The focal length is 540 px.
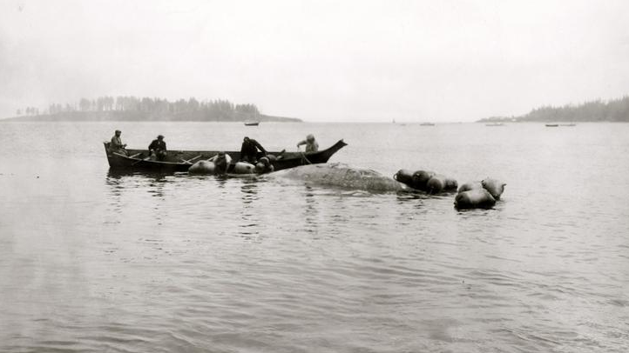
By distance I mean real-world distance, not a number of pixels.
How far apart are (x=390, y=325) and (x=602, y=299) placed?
3.63 metres

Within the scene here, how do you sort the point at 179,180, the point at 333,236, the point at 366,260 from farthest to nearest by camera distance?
the point at 179,180, the point at 333,236, the point at 366,260

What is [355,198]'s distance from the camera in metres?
20.0

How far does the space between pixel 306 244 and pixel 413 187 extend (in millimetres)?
12390

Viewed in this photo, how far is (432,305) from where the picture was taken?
7418 millimetres

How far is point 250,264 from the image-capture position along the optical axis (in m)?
9.72

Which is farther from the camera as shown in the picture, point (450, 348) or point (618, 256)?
point (618, 256)

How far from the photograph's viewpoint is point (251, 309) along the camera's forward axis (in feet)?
23.6

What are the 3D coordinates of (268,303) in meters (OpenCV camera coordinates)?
(-0.63, 1.74, 7.42)

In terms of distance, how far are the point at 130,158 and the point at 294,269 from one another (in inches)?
943

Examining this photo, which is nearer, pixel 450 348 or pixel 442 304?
pixel 450 348

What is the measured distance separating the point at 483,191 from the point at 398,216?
15.4ft

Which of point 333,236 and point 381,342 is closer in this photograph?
point 381,342

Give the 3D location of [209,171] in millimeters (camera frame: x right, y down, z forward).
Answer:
(-5761, -259, 29878)

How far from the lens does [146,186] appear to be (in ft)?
79.7

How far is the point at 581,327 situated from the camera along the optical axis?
21.9 feet

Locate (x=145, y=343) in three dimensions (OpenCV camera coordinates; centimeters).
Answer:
(-182, 181, 586)

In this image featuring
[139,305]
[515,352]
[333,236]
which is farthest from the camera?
[333,236]

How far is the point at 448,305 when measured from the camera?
7.42m

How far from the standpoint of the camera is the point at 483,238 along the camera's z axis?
1289 centimetres

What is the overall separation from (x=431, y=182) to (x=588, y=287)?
13667mm

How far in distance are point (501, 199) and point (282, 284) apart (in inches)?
613

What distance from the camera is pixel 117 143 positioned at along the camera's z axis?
31891 mm
